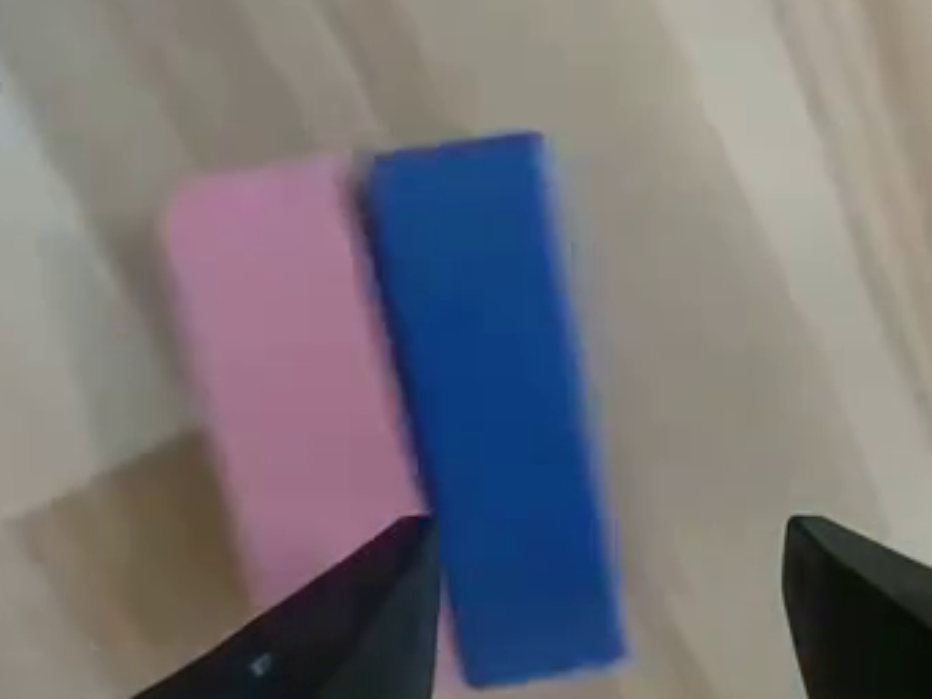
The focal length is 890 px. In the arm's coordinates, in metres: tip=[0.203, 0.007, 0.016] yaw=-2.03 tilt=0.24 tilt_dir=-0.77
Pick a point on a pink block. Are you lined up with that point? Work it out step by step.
Pink block: at (280, 356)
Going straight down, the gripper lands at: (611, 514)
Offset right in the picture: about -0.044 m
Offset up in the picture: about 0.023 m
Picture right, in the arm's axes = (cos(yaw), sin(yaw)) = (cos(-2.03), sin(-2.03)) = (-0.443, -0.896)
Picture up, in the arm's axes = (-sin(yaw), cos(yaw)) = (0.896, -0.443)
Move = offset right * picture right + offset up * picture up = -0.044 * (-0.443, -0.896) + 0.023 * (0.896, -0.443) = (0.040, 0.029) m
New position = tip + move = (0.203, 0.007) + (0.040, 0.029) = (0.243, 0.036) m
Distance to move = sqrt(0.040^2 + 0.029^2) = 0.049 m
Lined up (within 0.02 m)? 0.049 >= 0.02, so no
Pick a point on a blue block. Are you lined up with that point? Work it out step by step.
Blue block: at (493, 400)
Going straight down, the gripper lands at: (611, 514)
Offset right in the picture: about -0.017 m
Offset up in the picture: about 0.016 m
Picture right, in the arm's axes = (cos(yaw), sin(yaw)) = (cos(-2.03), sin(-2.03)) = (-0.443, -0.896)
Picture up, in the arm's axes = (-sin(yaw), cos(yaw)) = (0.896, -0.443)
Move = offset right * picture right + offset up * picture up = -0.017 * (-0.443, -0.896) + 0.016 * (0.896, -0.443) = (0.022, 0.008) m
New position = tip + move = (0.203, 0.007) + (0.022, 0.008) = (0.225, 0.015) m
Distance to move = sqrt(0.022^2 + 0.008^2) = 0.023 m
Lined up (within 0.02 m)? 0.023 >= 0.02, so no
